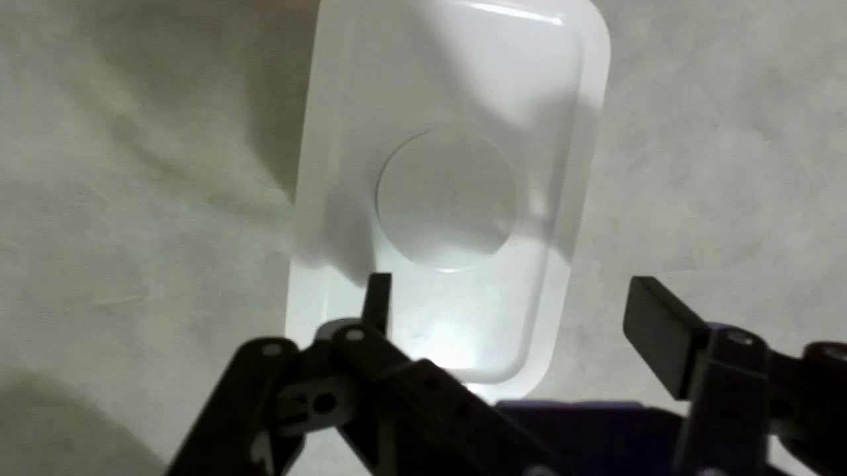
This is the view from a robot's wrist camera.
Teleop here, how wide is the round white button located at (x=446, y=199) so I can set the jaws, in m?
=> 0.053
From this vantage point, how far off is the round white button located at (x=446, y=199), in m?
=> 0.178
